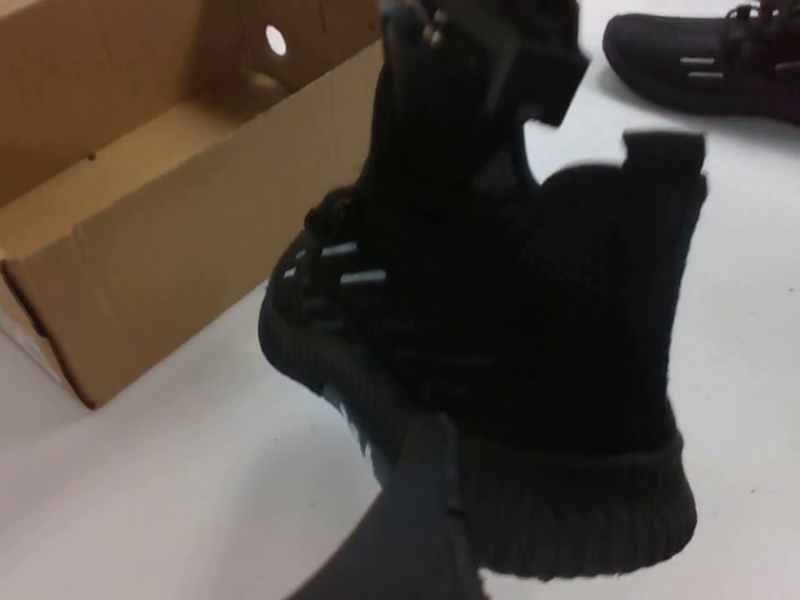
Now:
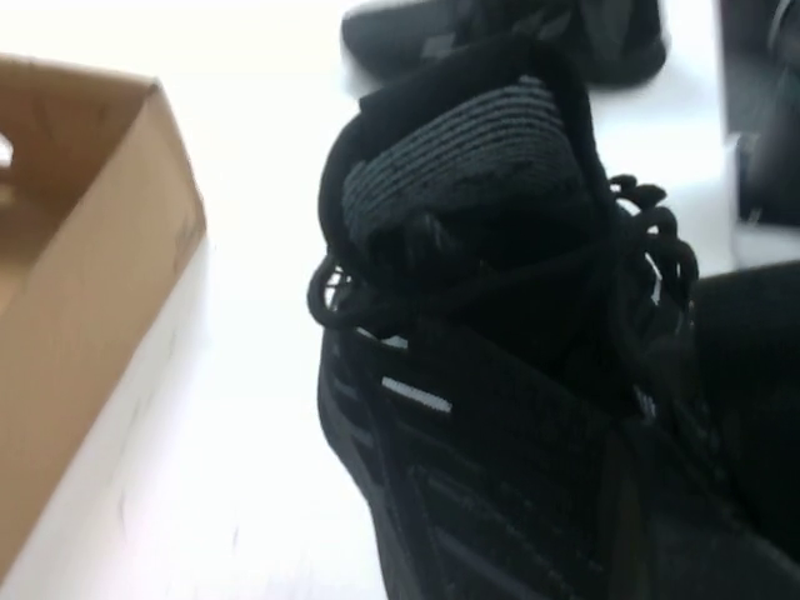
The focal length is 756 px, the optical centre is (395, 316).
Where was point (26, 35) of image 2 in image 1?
out of view
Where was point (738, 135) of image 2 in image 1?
out of view
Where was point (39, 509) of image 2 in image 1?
[204, 313]
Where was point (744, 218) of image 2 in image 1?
out of view
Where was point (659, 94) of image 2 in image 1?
out of view
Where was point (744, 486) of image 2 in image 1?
on the gripper
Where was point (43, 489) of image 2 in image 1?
[213, 297]
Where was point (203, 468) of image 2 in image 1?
hidden
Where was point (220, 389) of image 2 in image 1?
hidden
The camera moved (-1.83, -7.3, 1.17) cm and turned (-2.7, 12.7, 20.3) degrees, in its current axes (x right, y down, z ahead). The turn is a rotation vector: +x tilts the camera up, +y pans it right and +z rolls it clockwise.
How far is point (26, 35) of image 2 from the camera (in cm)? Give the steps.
Match in image 1: out of view, so can't triangulate
Depth by eye ≈ 72.0 cm
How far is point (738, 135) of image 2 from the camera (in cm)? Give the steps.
Match in image 1: out of view, so can't triangulate
Depth by eye ≈ 58.0 cm
